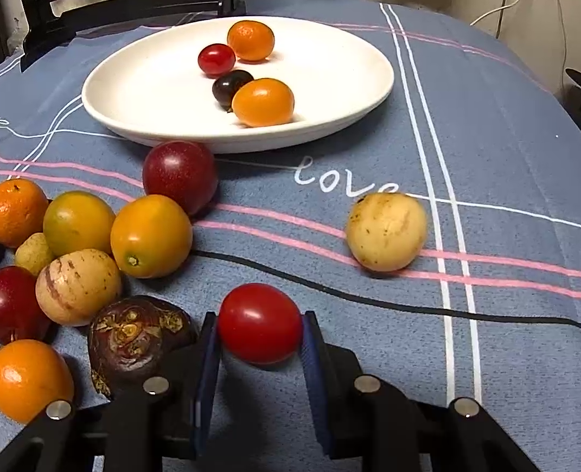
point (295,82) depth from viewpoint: 26.5 cm
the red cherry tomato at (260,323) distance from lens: 10.6 cm
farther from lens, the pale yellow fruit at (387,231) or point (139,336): the pale yellow fruit at (387,231)
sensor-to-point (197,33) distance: 30.5 cm
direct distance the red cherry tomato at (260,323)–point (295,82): 22.6 cm
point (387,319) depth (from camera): 14.1 cm
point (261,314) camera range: 10.7 cm
